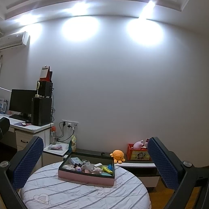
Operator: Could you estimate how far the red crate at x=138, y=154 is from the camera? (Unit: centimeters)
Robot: About 148.2cm.
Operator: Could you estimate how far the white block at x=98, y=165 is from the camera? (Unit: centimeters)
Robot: About 65.4cm.
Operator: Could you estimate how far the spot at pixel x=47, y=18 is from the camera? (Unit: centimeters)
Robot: About 172.5cm.
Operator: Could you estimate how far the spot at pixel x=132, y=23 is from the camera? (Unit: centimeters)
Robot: About 170.6cm.
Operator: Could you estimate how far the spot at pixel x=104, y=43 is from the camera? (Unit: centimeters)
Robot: About 172.2cm.
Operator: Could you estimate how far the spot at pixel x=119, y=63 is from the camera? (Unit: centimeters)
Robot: About 171.0cm.
